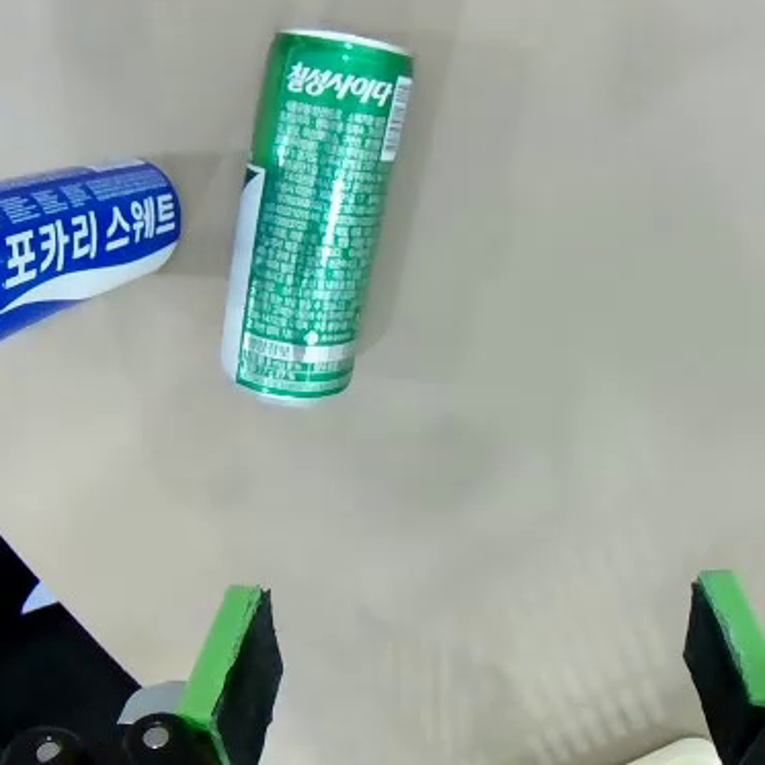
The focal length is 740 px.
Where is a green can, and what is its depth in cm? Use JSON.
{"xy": [333, 103], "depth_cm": 22.9}
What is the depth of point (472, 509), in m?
0.323
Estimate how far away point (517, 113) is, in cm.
26.6
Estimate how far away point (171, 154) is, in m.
0.283
